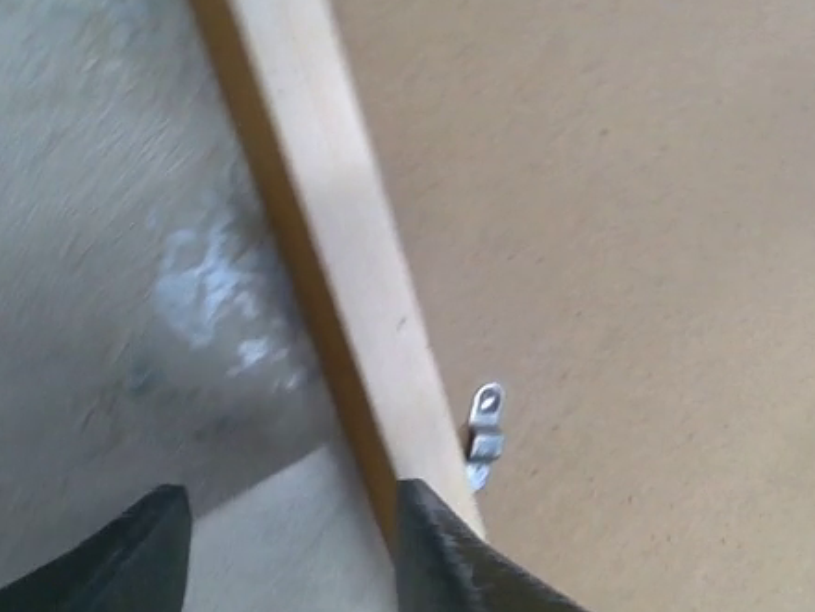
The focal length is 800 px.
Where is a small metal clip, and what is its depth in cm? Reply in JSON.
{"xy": [482, 453], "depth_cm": 18.2}
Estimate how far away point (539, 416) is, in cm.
19.0
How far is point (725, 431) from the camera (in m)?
0.222
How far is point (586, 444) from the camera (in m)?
0.199
